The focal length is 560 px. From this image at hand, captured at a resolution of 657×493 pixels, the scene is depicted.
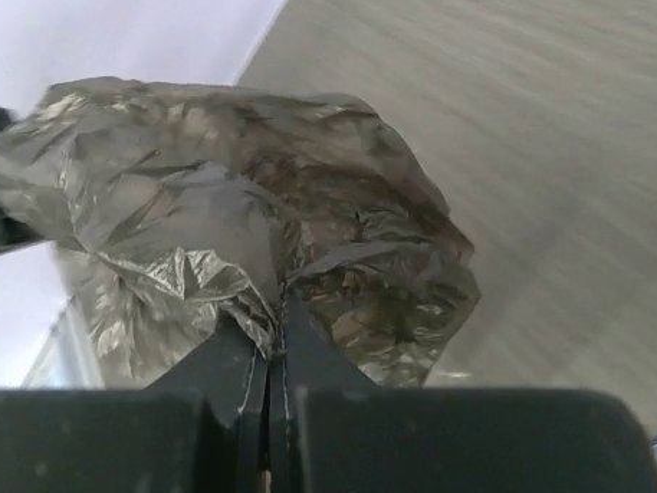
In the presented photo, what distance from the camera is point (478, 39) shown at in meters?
0.45

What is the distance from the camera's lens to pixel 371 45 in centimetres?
52.4

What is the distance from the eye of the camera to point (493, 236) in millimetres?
401

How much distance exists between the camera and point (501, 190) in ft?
1.33

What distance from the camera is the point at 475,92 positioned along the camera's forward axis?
0.44 metres

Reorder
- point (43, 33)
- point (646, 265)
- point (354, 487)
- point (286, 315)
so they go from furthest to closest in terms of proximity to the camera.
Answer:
point (43, 33), point (646, 265), point (286, 315), point (354, 487)

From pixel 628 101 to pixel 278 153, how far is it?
0.984 ft

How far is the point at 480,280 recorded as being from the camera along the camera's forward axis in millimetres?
399

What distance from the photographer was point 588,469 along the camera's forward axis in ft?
0.11

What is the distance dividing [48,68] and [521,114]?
1.650 ft

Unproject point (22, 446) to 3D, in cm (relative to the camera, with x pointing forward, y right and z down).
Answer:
(3.1, -1.8, 1.2)

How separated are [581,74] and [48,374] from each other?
79.9 cm

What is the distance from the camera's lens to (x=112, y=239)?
0.13 m

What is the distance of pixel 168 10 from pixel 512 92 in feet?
1.36

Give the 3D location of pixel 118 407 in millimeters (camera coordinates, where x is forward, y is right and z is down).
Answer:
(33, -13, 10)

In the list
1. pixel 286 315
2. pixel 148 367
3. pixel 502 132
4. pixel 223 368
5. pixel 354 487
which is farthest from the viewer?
pixel 502 132

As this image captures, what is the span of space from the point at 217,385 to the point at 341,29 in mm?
535

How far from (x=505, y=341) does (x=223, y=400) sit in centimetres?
33.3

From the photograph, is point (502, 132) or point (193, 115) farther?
point (502, 132)

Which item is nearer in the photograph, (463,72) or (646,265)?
(646,265)

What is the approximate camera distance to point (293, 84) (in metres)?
0.59

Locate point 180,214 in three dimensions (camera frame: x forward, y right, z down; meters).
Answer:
(0.130, -0.035, -0.007)

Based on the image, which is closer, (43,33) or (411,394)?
(411,394)
